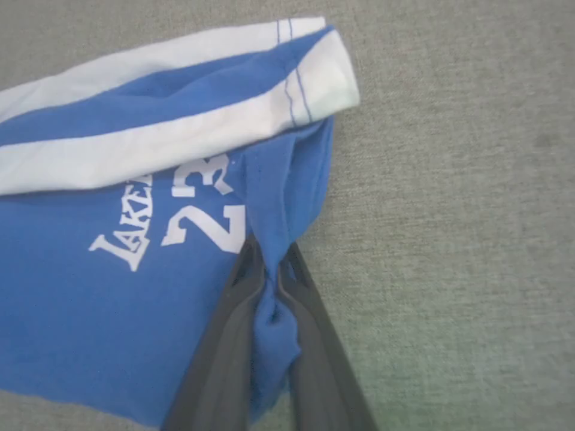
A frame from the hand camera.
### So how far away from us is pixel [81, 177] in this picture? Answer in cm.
12 centimeters

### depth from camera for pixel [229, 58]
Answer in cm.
13 centimeters

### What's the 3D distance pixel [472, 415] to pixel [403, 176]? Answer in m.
0.08 meters

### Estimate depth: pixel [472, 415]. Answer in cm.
9 centimeters

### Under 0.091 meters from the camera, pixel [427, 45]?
No

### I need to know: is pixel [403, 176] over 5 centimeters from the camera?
Yes

